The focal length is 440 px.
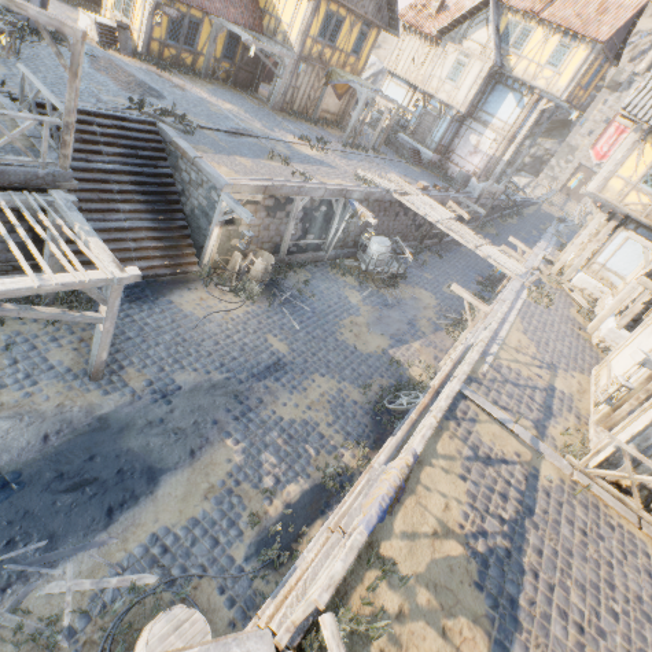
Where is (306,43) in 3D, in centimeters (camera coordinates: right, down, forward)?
(-103, -1471, 2228)

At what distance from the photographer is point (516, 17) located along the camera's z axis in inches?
994

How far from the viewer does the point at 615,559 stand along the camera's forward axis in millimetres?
7946

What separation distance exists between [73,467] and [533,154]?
209 feet

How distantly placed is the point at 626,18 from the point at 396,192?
16.3 meters

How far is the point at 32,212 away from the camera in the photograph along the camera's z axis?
30.2ft

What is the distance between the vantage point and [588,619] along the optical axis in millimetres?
6680

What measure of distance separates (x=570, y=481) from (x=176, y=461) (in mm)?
8150

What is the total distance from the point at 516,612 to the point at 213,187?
12.8 metres

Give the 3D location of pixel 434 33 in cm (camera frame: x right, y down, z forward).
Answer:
(688, -1869, 2752)

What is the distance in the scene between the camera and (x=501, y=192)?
102ft

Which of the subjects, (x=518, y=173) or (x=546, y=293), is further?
(x=518, y=173)

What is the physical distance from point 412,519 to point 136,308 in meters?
9.37

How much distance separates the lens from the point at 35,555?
710 cm

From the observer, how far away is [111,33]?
1963 centimetres

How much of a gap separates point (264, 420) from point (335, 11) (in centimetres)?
2176

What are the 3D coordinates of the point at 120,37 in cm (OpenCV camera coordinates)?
(-956, -1338, 1971)

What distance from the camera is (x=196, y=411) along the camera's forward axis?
10567 millimetres

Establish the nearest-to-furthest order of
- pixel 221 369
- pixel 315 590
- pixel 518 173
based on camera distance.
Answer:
1. pixel 315 590
2. pixel 221 369
3. pixel 518 173

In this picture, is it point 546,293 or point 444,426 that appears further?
point 546,293

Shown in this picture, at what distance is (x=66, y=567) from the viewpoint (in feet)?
23.5

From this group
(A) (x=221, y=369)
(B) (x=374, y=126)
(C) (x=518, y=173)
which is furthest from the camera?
(C) (x=518, y=173)

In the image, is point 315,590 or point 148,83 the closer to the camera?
point 315,590
